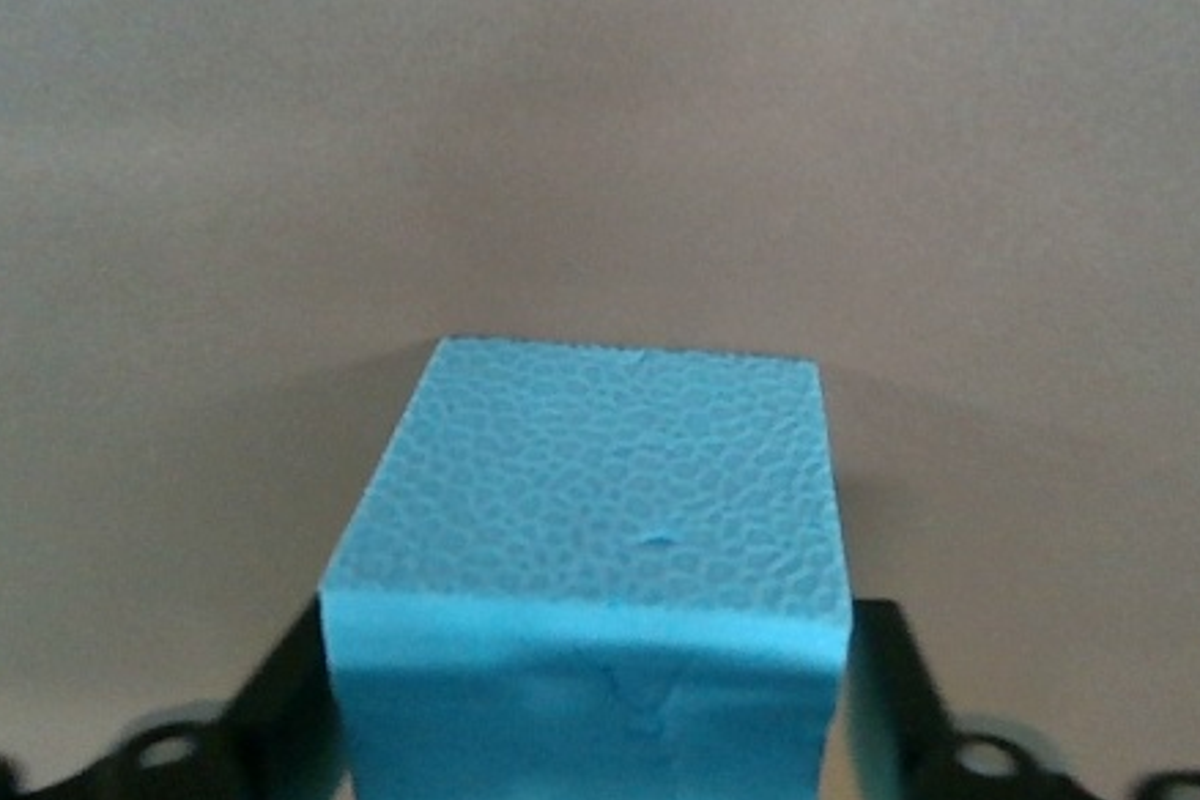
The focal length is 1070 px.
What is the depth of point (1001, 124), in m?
0.147
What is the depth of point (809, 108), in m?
0.147
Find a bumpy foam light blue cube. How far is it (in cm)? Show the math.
Location: (584, 590)
Edges: (324, 628), (847, 628)
Span in pixels = 847 - 324 = 523 px
Actual span ≈ 5.8 cm
Distance from the camera = focal length * actual span / span in pixels = 1070 * 5.8 / 523 = 11.9 cm
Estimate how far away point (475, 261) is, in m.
0.159
